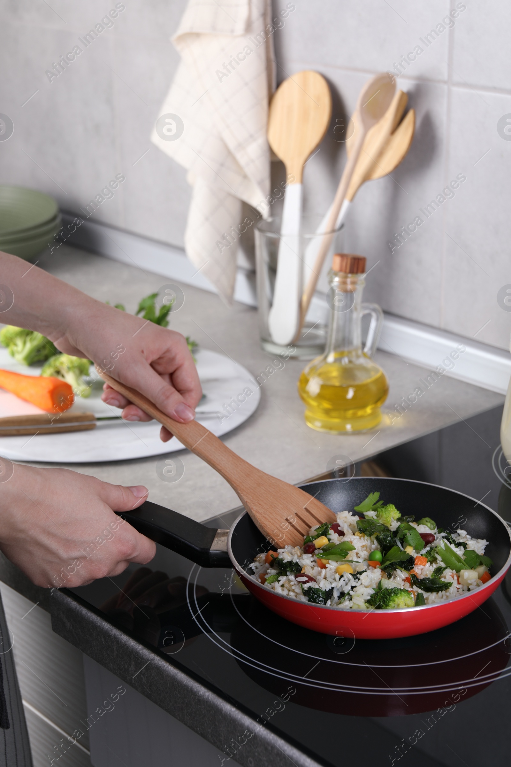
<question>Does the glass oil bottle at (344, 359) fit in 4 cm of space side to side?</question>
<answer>No</answer>
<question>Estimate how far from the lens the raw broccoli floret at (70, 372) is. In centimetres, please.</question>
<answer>138.4 cm</answer>
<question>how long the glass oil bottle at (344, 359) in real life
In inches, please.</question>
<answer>7.3 in</answer>
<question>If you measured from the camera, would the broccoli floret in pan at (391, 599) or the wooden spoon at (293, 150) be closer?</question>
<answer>The broccoli floret in pan</answer>
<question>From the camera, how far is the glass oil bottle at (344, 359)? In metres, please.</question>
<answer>1.319 m</answer>
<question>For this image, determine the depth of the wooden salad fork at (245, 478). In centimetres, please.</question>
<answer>109.1 cm</answer>
